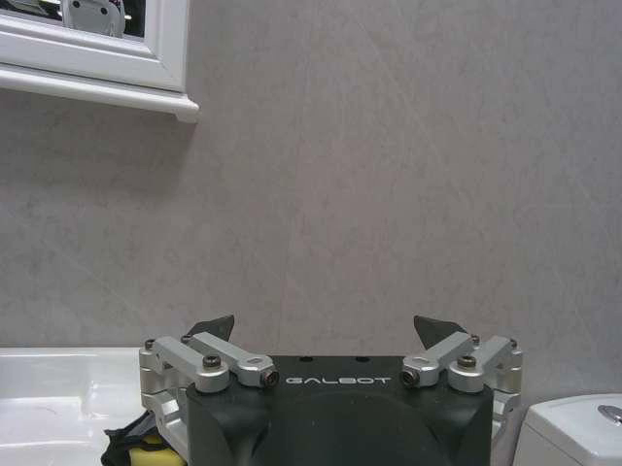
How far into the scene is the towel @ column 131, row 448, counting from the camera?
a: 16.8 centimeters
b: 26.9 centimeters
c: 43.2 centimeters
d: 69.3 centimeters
c
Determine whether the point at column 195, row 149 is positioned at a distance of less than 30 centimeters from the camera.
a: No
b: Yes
a
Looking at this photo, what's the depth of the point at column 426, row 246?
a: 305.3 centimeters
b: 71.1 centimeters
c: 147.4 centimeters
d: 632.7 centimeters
b
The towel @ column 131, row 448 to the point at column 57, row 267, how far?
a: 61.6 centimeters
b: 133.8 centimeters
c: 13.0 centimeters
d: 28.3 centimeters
d
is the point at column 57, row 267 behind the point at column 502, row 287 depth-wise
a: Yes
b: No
b
